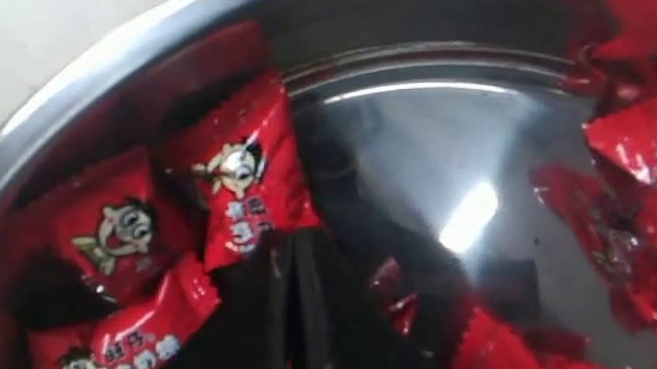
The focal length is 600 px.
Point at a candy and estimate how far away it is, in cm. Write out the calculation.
Pixel: (240, 155)
Endpoints: (216, 108), (267, 230)
Apparent size = sqrt((267 - 216)**2 + (230 - 108)**2) = 132 px
True size ~ 2.6 cm
Depth = focal length * true size / apparent size = 600 * 2.6 / 132 = 11.8 cm
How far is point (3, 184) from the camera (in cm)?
10.1
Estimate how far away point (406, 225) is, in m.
0.136
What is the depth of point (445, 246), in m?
0.135
